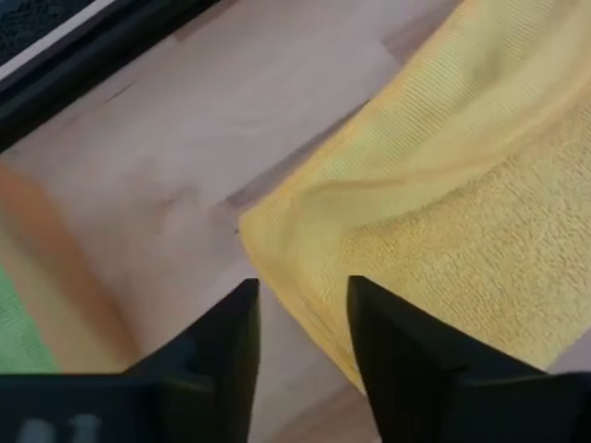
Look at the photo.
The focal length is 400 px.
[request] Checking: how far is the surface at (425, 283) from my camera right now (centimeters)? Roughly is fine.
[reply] 18 centimeters
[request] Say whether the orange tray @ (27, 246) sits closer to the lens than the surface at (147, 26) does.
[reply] Yes
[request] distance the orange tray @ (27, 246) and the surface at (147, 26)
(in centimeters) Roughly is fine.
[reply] 13 centimeters
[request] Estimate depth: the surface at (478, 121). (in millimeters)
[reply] 198 millimeters
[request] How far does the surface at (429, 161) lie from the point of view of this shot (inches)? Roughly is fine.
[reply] 7 inches
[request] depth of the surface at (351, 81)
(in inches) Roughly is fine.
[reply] 8 inches
